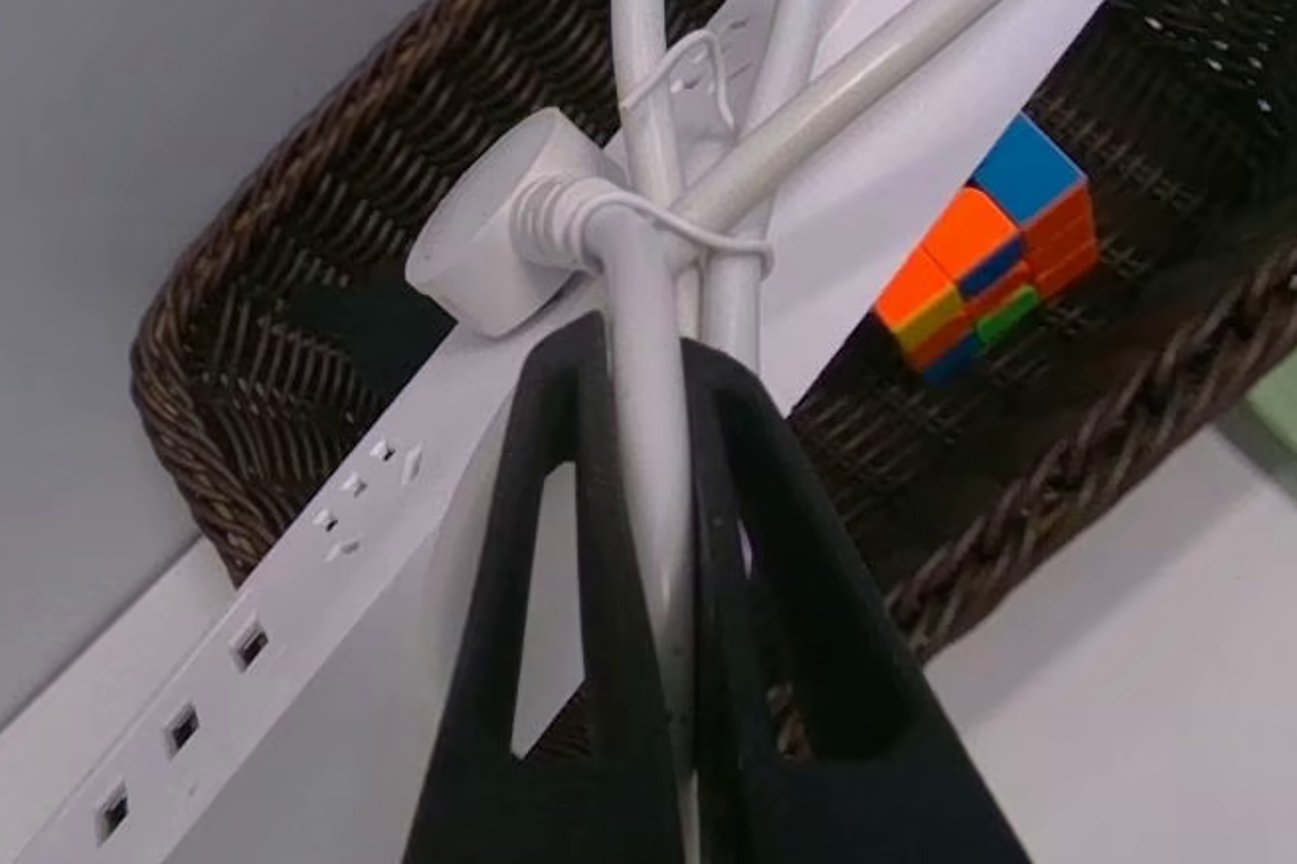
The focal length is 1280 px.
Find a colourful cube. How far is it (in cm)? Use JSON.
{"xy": [1005, 254], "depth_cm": 29.3}
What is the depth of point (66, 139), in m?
0.31
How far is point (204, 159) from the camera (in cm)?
33.9
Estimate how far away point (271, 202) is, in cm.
33.5
